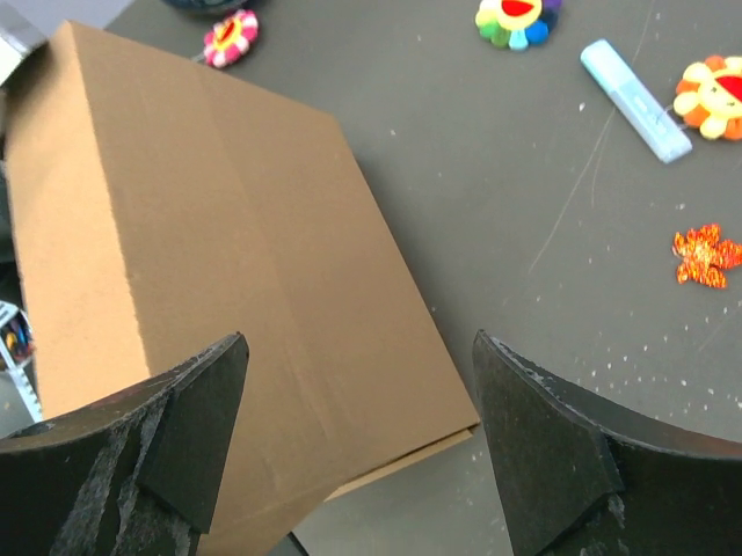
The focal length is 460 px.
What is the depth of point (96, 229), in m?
0.19
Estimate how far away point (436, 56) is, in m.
0.42
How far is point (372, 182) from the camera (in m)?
0.40
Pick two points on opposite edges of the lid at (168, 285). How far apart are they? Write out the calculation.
True size: about 22.0 cm
Endpoints: (34, 351), (369, 189)
Apparent size = sqrt((369 - 34)^2 + (351 - 189)^2) = 372 px
